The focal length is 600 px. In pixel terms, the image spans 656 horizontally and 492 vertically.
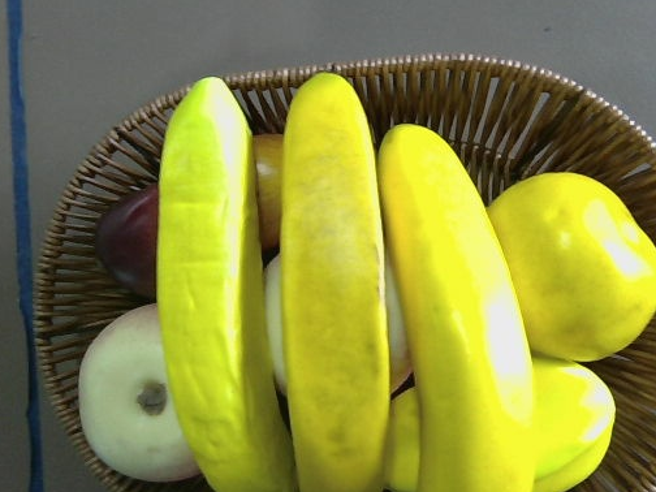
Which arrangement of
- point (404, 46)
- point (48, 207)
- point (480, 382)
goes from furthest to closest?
point (48, 207) → point (404, 46) → point (480, 382)

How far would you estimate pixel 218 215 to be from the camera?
217 millimetres

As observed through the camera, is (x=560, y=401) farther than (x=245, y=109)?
No

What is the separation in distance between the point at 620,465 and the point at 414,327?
0.131 m

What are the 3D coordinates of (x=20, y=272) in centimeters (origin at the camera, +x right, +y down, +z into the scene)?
(-17.8, 1.5, 34.7)

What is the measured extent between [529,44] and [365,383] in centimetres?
18.6

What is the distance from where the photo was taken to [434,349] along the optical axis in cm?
19.9

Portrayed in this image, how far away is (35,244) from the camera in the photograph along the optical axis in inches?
13.54

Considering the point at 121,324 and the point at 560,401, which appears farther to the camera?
the point at 121,324

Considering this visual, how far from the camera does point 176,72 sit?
31.9 centimetres

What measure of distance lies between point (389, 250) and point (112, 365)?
0.129 metres

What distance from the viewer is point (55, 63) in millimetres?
332

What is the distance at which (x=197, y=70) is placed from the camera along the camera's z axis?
0.317m

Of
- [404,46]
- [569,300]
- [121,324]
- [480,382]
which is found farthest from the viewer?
[404,46]

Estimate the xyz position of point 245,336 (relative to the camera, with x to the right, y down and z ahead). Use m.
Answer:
(-0.030, 0.032, 0.218)

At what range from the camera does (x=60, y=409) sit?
299 mm

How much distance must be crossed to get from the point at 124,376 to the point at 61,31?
20.0 centimetres

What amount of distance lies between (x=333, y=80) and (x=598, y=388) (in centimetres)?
16.2

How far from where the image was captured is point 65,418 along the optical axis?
297 millimetres

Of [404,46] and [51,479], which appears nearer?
[404,46]

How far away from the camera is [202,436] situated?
0.218 m

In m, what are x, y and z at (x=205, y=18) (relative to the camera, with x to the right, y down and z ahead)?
(-0.065, -0.120, 0.314)

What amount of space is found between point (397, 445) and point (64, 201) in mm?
195
